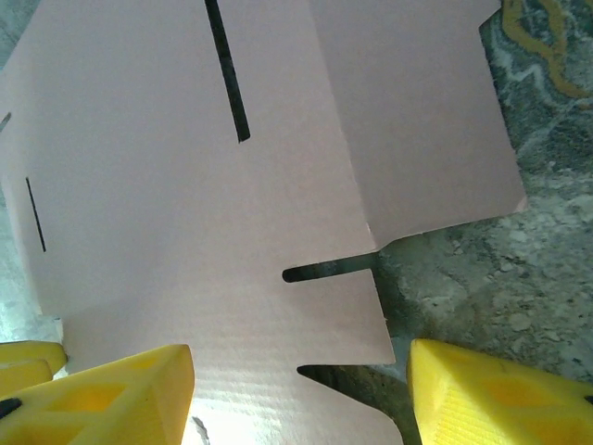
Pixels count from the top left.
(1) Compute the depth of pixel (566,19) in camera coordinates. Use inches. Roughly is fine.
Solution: 3 inches
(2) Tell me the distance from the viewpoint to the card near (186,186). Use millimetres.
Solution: 140 millimetres
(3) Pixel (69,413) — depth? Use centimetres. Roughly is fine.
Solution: 6 centimetres
